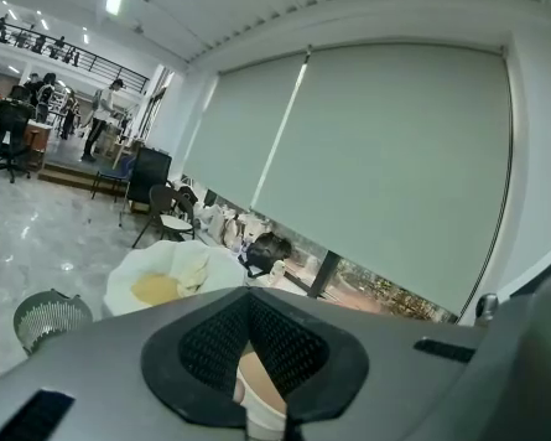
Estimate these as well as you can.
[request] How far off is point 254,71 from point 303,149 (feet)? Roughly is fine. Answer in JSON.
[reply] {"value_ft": 5}
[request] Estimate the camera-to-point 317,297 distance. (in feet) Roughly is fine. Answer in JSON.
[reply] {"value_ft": 4}
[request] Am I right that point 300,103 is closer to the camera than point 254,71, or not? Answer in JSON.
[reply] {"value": true}
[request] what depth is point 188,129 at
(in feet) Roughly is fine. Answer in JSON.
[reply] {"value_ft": 8}
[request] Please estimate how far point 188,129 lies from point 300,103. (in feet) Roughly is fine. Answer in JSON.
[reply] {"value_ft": 6}
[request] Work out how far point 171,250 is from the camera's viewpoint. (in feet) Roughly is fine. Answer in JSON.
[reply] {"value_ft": 4}
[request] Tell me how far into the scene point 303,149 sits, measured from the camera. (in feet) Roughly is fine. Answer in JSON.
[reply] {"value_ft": 5}
